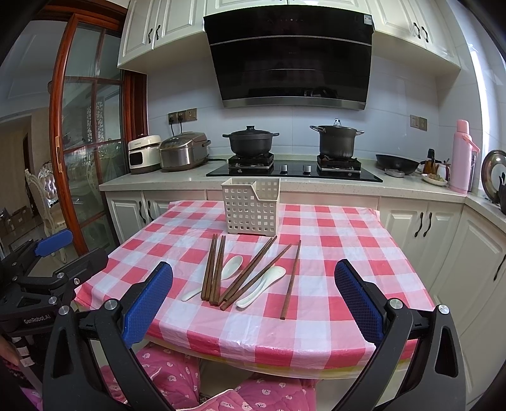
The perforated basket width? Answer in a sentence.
My estimate is 14.3 cm.
